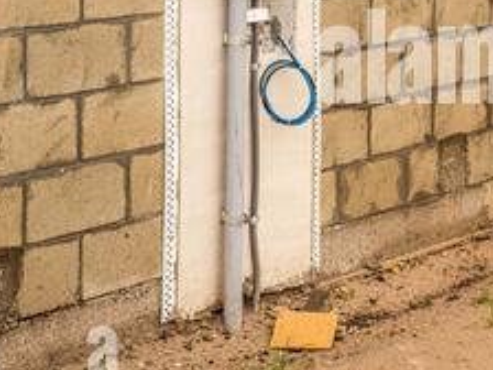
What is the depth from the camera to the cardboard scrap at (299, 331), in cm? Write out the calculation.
Edges: (272, 328), (336, 333)
True size across the line of sight: about 22.6 cm
Size in the image = sqrt((336 - 272)^2 + (333 - 328)^2) = 64 px
Focal length: about 1560 px
Distance from the camera = focal length * true size / size in the image = 1560 * 22.6 / 64 = 550.9 cm
